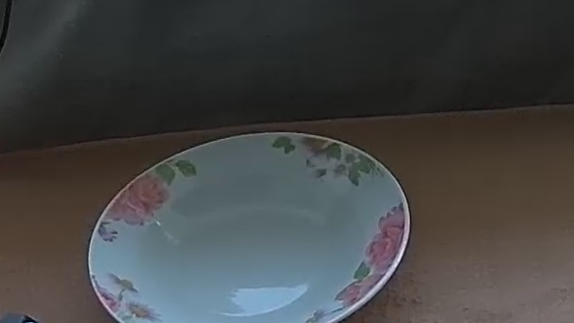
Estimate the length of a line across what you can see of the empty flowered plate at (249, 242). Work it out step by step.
Physical size ≈ 17.6 cm
Opposite edges: (87, 270), (409, 216)
Apparent size = √((409 - 87)² + (270 - 216)²) = 326 px
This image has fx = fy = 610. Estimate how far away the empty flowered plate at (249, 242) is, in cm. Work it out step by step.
Distance = focal length × physical size / apparent size = 610 × 17.6 / 326 = 32.9 cm
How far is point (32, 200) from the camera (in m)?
0.41
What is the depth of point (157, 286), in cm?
32.1
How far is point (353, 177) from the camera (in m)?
0.36
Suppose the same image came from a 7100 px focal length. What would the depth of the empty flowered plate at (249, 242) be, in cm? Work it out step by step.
Distance = focal length × physical size / apparent size = 7100 × 17.6 / 326 = 383.3 cm
